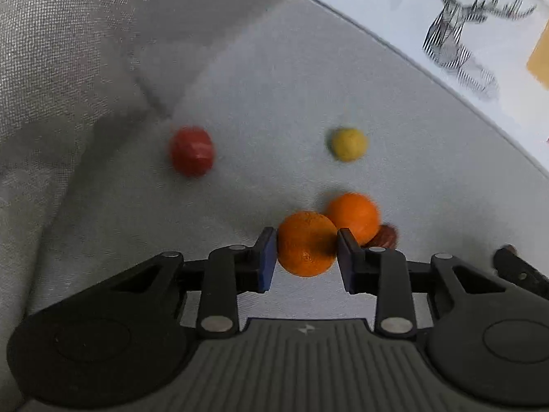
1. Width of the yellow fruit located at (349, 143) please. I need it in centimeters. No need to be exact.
About 3 centimeters across.
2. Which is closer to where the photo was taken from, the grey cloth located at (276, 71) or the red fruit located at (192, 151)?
Going with the red fruit.
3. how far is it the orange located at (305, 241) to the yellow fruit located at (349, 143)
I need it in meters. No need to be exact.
That's roughly 0.10 meters.
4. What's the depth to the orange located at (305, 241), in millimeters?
The orange located at (305, 241) sits about 143 millimeters away.
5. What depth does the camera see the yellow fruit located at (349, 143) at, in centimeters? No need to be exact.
Somewhere near 22 centimeters.
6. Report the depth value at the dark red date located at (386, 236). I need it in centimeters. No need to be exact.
About 21 centimeters from the camera.
